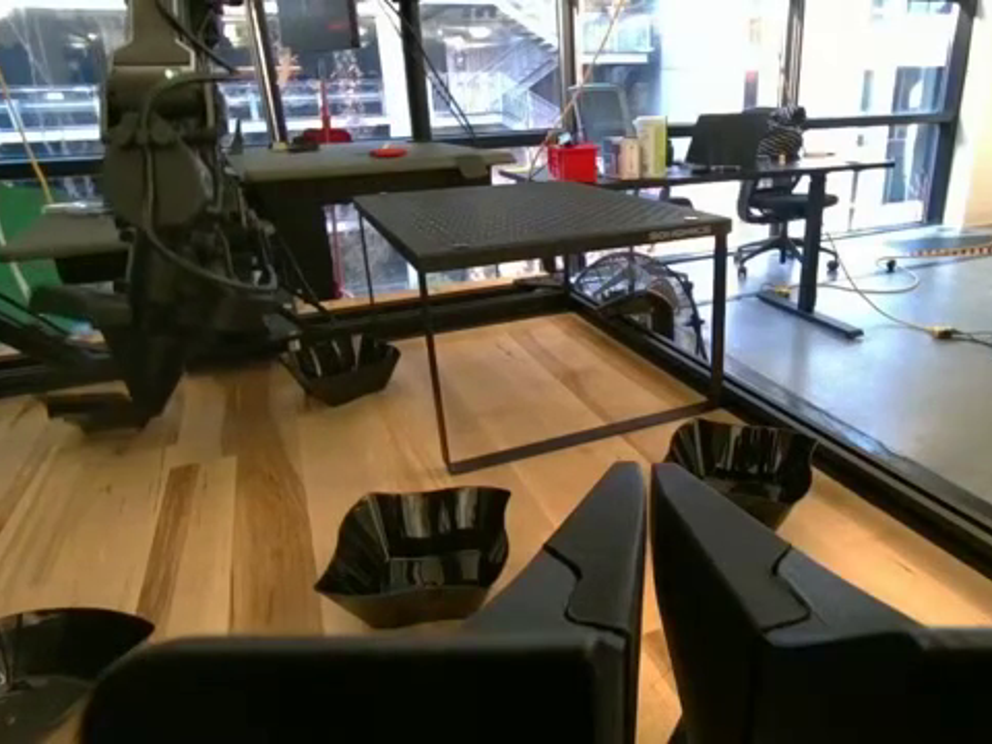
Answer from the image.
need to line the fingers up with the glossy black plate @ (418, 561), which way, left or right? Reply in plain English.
To bring the tool in line with the glossy black plate @ (418, 561), nudge it left.

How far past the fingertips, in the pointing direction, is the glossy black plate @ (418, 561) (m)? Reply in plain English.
The forward offset of the glossy black plate @ (418, 561) from the gripper's fingertips along the gripper's axis is 0.204 m.

